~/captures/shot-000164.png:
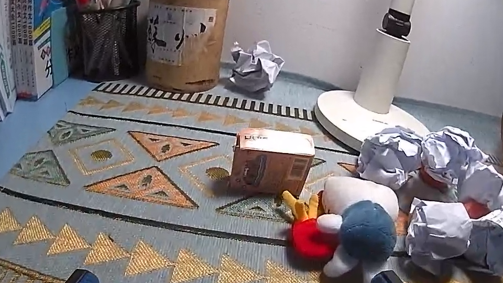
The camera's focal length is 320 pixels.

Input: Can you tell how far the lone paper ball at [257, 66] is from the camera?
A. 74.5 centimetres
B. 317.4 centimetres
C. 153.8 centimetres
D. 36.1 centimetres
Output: D.
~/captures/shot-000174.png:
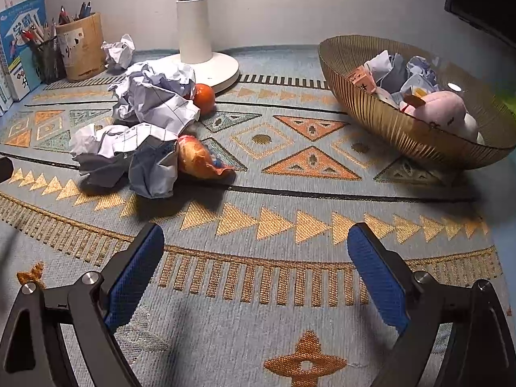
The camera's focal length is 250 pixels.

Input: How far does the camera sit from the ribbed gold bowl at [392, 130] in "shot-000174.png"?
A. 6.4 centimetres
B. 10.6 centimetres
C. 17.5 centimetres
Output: C.
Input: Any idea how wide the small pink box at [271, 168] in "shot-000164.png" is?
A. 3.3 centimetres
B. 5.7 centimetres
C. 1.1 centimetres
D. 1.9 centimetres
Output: B.
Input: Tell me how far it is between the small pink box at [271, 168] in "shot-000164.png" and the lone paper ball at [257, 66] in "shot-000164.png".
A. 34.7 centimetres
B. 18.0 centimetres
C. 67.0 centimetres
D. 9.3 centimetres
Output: B.
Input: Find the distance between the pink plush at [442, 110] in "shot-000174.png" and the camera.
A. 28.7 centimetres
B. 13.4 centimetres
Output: B.
